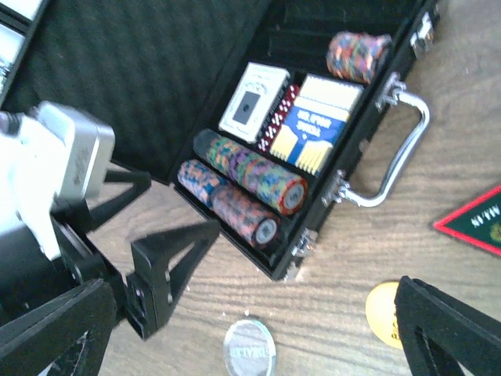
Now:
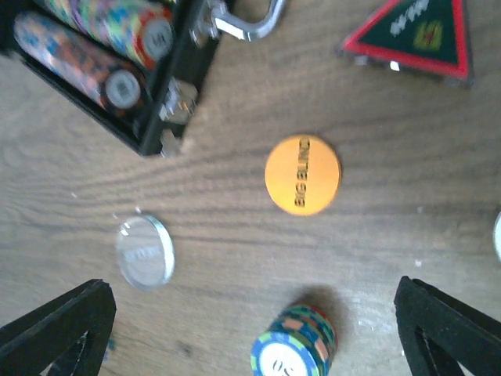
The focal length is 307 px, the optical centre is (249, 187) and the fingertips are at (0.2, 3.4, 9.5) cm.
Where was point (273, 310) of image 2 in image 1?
out of view
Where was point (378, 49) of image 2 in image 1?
[462, 234]
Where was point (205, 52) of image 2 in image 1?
[327, 209]
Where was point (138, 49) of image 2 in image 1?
[280, 203]
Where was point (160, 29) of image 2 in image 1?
[296, 190]
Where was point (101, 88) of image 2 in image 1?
[252, 235]
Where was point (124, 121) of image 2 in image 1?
[264, 255]
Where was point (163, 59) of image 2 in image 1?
[297, 211]
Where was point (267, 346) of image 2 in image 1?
out of view
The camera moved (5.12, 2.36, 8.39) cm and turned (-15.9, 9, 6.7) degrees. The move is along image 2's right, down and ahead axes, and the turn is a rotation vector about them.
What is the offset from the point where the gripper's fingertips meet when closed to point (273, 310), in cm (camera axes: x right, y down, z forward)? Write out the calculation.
In image 1: out of view, so can't triangulate
Depth by eye ≈ 20.1 cm
Right of the camera = (x - centre x) · depth / focal length = (273 - 249) · 20.1 / 307 = 1.6 cm
Down from the camera = (y - centre y) · depth / focal length = (310 - 187) · 20.1 / 307 = 8.1 cm
From the fingertips = (right, down, depth) - fingertips = (1.6, 8.1, 20.1) - (0.2, 3.4, 9.5) = (1.4, 4.7, 10.6) cm
Between the fingers? no
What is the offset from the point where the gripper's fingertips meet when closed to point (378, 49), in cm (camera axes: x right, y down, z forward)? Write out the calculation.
In image 1: (462, 234)
Lens distortion: small
Without the rotation = (462, 234) rotated by (15.9, -9, -6.7) degrees = (397, 127)
Parallax in y = 127 - 49 = 78 px
Pixels from centre = 127 - 187 = -60 px
Depth = (focal length · move down - pixels from centre · move ahead) / parallax = (307 · 2.36 - (-60) · 8.39) / 78 = (724.52 - (-503.4)) / 78 = 1227.92 / 78 = 15.7 cm
Right of the camera ≈ 6.8 cm
Down from the camera ≈ -7.2 cm
From the fingertips = (right, down, depth) - fingertips = (6.8, -7.2, 15.7) - (0.2, 3.4, 9.5) = (6.6, -10.6, 6.2) cm
Between the fingers? no
